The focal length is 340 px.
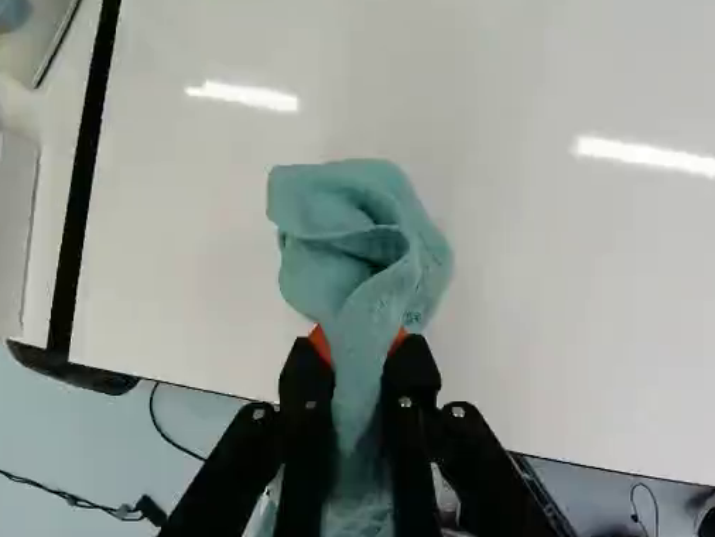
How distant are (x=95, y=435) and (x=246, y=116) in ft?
4.68

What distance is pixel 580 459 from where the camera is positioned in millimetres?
305

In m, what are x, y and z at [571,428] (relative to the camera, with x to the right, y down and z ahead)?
(0.194, 0.145, 0.306)

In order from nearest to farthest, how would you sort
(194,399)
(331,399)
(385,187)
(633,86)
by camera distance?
(331,399) < (385,187) < (633,86) < (194,399)

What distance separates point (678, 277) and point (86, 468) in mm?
1726

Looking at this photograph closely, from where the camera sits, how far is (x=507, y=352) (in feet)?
1.02

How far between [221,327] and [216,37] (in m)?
0.29

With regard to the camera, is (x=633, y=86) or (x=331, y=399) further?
(x=633, y=86)

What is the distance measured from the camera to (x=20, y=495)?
1.24 m

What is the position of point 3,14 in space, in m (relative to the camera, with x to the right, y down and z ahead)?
(-0.427, -0.306, 0.382)

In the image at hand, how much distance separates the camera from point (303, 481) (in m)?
0.10

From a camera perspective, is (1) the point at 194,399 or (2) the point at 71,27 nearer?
(2) the point at 71,27

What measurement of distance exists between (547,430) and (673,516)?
1.24 meters

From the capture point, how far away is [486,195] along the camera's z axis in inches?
12.21

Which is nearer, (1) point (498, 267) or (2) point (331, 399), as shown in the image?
(2) point (331, 399)

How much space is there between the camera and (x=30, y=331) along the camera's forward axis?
41.7cm

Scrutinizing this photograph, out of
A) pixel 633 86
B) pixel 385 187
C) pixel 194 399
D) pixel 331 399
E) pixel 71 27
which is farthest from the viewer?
pixel 194 399

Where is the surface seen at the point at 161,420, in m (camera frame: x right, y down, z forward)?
(-0.687, 0.532, 1.174)

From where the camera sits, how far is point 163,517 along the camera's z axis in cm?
118.4

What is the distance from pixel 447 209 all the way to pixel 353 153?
4.06 inches

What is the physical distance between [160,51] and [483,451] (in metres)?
0.43

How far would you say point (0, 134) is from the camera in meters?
0.36

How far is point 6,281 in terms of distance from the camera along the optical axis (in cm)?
39.2
